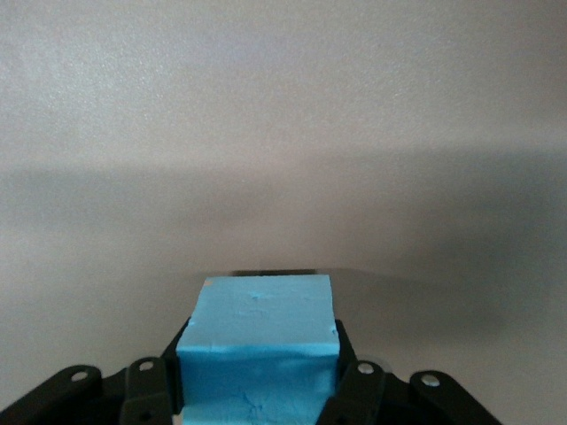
<question>Seen from the camera, which is farther off, point <224, 324> or point <226, 288>?</question>
<answer>point <226, 288></answer>
<question>Is the cyan block @ <258, 349> out past 5 cm from the camera? Write 1 for yes and 0 for no.</question>
<answer>1</answer>
<question>Range to point <166, 343> in centimeters? Digits only.</question>
<answer>20.0</answer>
<question>distance from camera to point <151, 381> in centimeters? Digits only.</question>
<answer>10.5</answer>
